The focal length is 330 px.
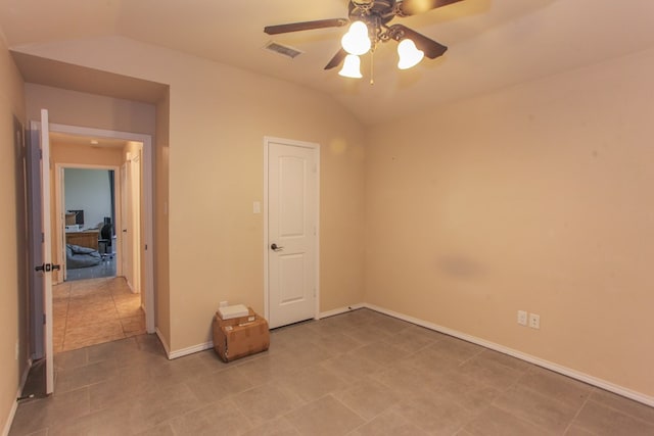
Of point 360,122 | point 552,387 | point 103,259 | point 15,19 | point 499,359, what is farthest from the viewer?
point 103,259

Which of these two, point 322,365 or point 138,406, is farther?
point 322,365

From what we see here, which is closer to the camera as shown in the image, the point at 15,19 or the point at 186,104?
the point at 15,19

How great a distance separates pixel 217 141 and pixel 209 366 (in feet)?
6.80

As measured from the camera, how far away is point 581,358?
2688 mm

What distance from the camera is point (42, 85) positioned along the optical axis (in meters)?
2.97

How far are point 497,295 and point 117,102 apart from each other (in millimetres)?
4229

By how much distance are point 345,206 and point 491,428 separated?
282cm

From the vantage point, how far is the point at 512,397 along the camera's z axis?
245 centimetres

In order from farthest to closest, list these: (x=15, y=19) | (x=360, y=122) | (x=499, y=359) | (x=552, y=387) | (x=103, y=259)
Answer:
(x=103, y=259), (x=360, y=122), (x=499, y=359), (x=552, y=387), (x=15, y=19)

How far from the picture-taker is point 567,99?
108 inches

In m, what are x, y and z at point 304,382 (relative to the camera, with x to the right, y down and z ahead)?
(-0.18, 1.32, 2.67)

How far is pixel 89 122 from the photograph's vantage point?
10.6ft

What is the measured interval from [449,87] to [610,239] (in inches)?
75.5

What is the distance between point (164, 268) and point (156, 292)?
0.57 metres

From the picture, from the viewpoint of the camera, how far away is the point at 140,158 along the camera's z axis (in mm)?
3865

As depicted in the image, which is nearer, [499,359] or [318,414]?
[318,414]

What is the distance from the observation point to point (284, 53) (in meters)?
3.00

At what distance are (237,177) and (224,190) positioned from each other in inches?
7.8

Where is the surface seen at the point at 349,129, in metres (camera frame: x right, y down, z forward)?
(0.30, -1.17, 4.37)

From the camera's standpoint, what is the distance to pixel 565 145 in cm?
277

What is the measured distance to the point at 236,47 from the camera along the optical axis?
2.88 m

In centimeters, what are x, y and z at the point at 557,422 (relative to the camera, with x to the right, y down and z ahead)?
(151, 134, 218)
